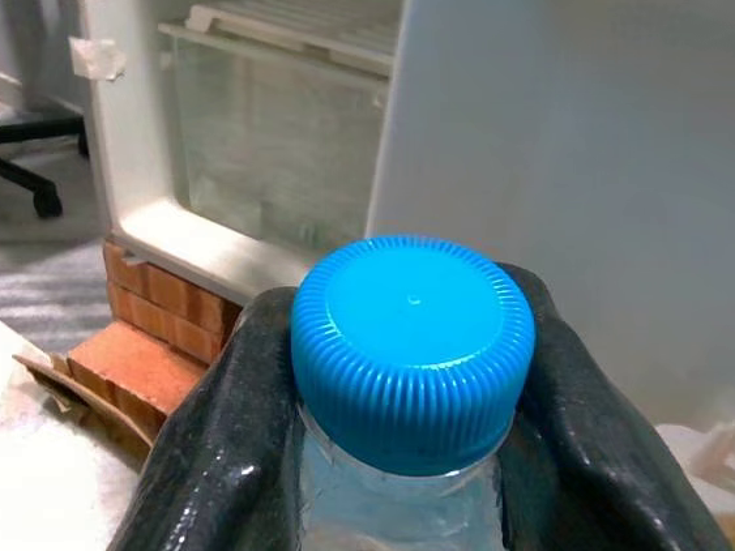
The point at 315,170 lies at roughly 0.570m from the camera.
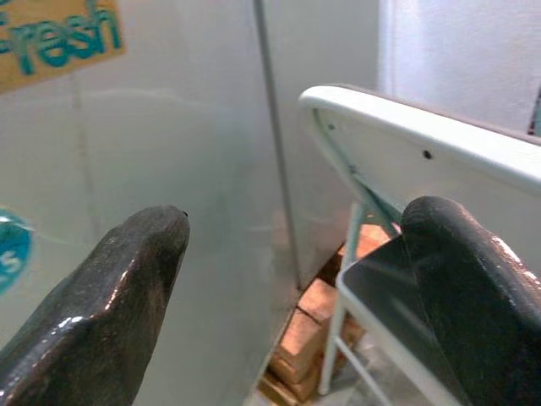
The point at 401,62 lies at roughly 0.825m from the camera.
